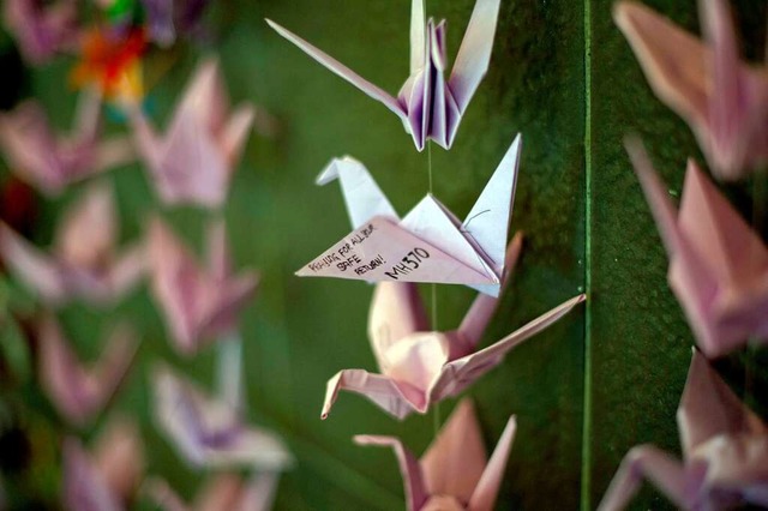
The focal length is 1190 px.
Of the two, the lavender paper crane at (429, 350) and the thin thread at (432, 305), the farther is the thin thread.
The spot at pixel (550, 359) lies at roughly 44.8 cm from the camera.
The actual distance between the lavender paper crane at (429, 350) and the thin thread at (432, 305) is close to 7.5 cm.
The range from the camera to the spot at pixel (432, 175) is 47.7 cm.
